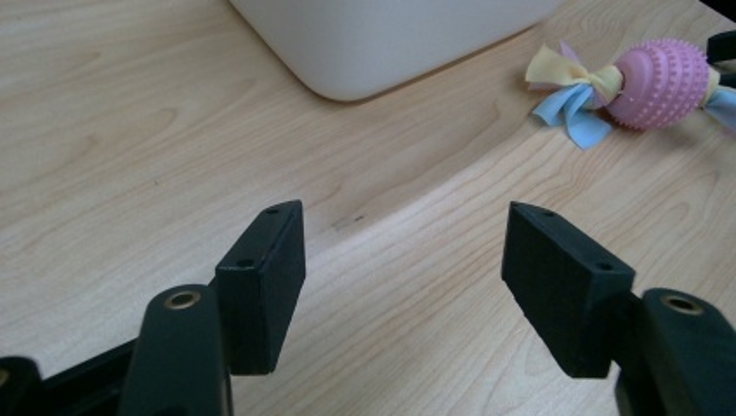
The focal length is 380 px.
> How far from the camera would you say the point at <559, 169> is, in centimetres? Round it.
approx. 24 centimetres
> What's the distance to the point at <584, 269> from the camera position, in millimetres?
approx. 70 millimetres
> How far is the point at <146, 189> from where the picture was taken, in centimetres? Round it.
approx. 19 centimetres
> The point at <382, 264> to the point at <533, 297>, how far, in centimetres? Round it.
approx. 11 centimetres
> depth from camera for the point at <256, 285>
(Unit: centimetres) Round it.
approx. 7 centimetres
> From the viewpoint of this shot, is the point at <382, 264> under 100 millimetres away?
no
